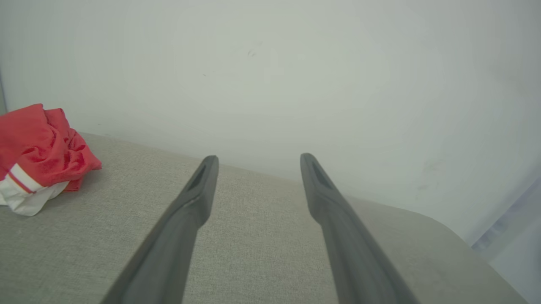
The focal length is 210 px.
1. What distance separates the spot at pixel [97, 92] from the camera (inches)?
22.0 inches.
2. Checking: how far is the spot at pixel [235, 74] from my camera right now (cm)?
56.4 centimeters.
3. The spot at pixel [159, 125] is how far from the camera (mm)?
608 millimeters.
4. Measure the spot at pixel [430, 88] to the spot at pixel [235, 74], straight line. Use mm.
597 millimeters.
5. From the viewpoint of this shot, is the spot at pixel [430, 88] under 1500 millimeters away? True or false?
True.
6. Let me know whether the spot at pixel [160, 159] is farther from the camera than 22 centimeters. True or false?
True.
